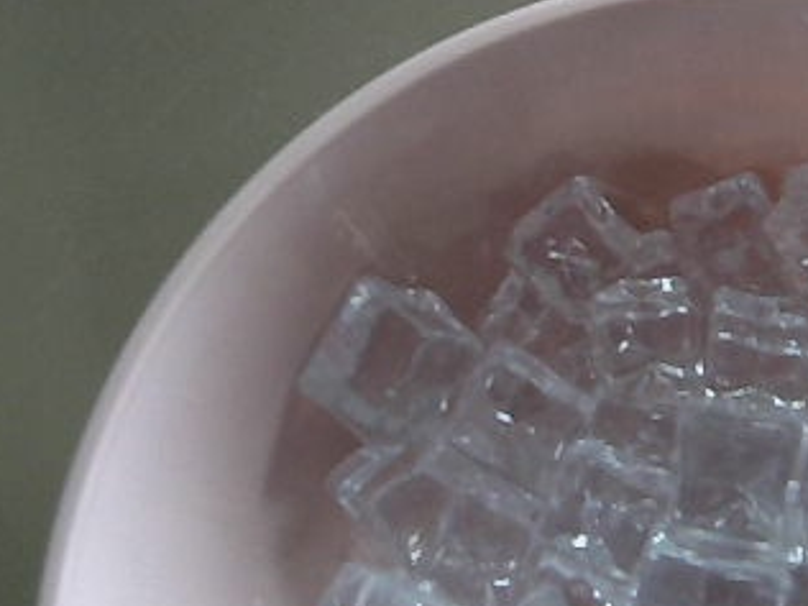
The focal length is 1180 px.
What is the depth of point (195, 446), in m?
0.19
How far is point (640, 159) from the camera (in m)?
0.22
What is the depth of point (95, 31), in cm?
27.7
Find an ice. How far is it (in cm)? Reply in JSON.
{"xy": [392, 359], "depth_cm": 22.0}
